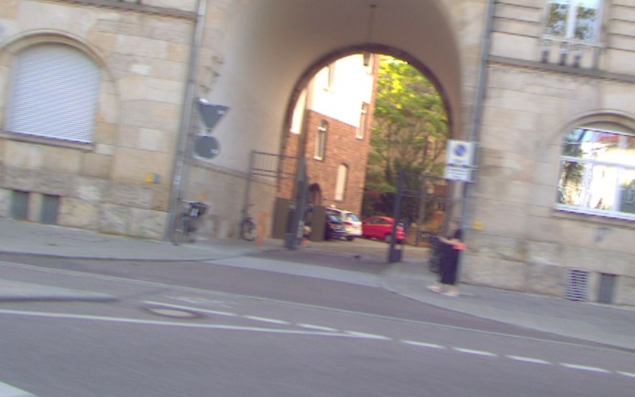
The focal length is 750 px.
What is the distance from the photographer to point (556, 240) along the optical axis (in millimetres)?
18123

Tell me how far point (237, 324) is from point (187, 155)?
36.8 feet

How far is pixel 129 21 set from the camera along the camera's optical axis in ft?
64.0

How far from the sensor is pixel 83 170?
19758mm

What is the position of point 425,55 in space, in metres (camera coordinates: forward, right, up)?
(28.39, 4.18, 5.25)

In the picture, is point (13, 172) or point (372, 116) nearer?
point (13, 172)

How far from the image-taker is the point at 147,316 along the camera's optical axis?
8476mm

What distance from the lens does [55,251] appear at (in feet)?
47.8

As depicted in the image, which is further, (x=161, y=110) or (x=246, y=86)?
(x=246, y=86)

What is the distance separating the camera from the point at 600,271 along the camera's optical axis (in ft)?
58.7

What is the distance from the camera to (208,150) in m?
19.4

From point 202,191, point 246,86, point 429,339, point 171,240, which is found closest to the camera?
point 429,339

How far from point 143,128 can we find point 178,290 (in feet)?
27.7

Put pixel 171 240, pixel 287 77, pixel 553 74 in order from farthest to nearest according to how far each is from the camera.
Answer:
1. pixel 287 77
2. pixel 171 240
3. pixel 553 74

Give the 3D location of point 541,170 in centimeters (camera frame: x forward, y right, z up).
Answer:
(1823, 562, 69)

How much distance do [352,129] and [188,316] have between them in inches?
1553

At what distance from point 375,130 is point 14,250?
40.9m

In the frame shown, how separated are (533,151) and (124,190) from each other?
1014cm

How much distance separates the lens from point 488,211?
18.2 meters

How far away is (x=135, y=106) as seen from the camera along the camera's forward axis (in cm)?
1945

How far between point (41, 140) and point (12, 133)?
2.40 ft

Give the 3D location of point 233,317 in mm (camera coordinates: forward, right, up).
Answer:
(9214, -982, -1379)

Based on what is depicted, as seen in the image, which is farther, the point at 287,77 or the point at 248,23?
the point at 287,77
